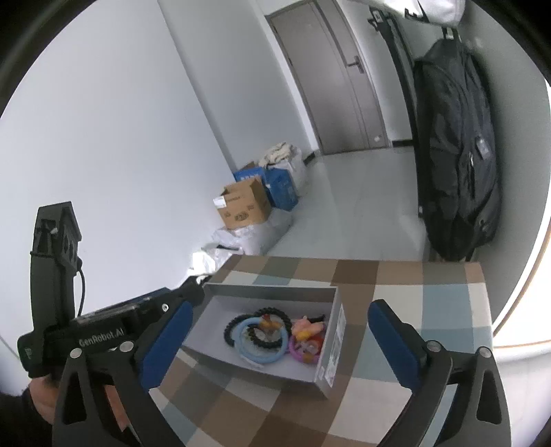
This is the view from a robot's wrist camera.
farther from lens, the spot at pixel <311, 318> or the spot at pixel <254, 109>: The spot at pixel <254, 109>.
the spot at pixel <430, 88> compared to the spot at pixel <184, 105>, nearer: The spot at pixel <430, 88>.
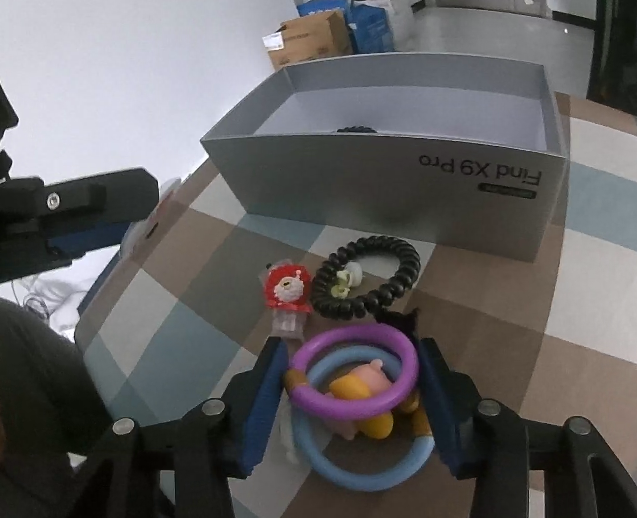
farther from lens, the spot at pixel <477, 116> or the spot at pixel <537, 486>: The spot at pixel <477, 116>.
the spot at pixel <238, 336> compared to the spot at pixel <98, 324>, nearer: The spot at pixel <238, 336>.
